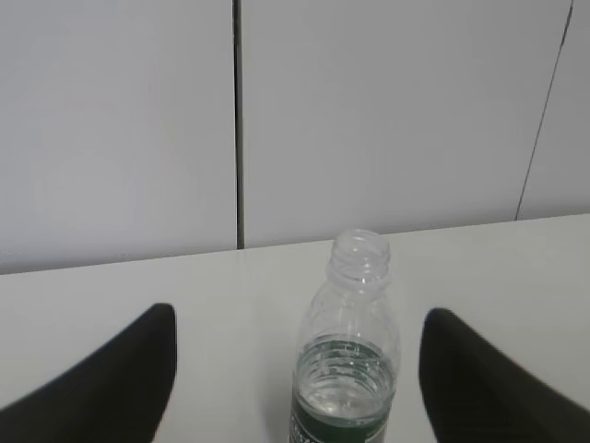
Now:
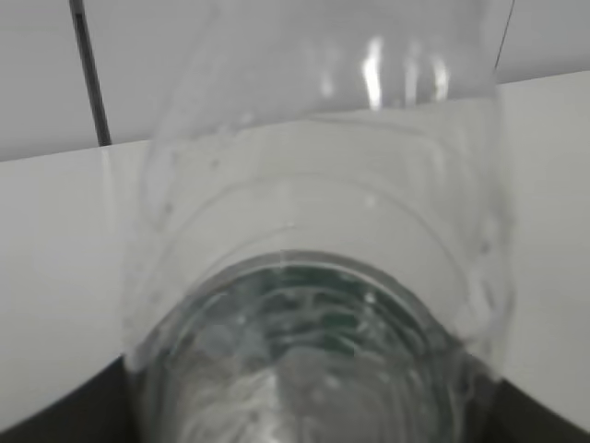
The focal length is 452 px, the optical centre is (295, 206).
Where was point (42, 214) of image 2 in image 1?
[212, 292]
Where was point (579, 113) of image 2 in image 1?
[575, 249]
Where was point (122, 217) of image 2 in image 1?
[253, 298]
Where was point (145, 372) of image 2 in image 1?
on the gripper
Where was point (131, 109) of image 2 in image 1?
[258, 228]
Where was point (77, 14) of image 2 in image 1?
[239, 179]
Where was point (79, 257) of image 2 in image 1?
[233, 319]
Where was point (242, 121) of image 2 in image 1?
[324, 237]
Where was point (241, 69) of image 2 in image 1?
[327, 206]
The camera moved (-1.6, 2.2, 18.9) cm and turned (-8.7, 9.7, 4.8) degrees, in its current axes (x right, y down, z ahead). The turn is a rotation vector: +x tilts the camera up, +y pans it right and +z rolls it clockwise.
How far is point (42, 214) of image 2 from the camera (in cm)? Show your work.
In image 1: (212, 292)
Lens distortion: small
With the camera's turn undone = (212, 292) rotated by (8.7, -9.7, -4.8) degrees = (137, 235)
Shift in x = 137 - 42 = 95 px
Pixels from centre = 137 - 295 = -158 px
Depth = (focal length * move right - pixels from centre * move ahead) / shift = (452 * (-1.6) - (-158) * 18.9) / 95 = (-723.2 - (-2986.2)) / 95 = 2263 / 95 = 23.8 cm
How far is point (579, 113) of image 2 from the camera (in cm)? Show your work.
In image 1: (575, 249)
Lens distortion: small
With the camera's turn undone = (575, 249) rotated by (8.7, -9.7, -4.8) degrees = (478, 161)
Shift in x = 478 - 579 = -101 px
Pixels from centre = 478 - 295 = 183 px
Depth = (focal length * move right - pixels from centre * move ahead) / shift = (452 * (-1.6) - 183 * 18.9) / (-101) = (-723.2 - 3458.7) / (-101) = -4181.9 / (-101) = 41.4 cm
